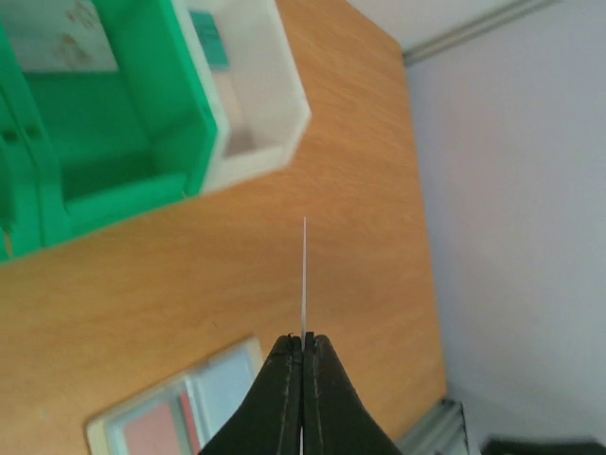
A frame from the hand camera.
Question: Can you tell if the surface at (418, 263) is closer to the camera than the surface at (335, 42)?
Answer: no

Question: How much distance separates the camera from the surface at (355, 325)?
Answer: 50.4 cm

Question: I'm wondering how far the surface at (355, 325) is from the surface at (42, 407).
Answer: 36.2 cm

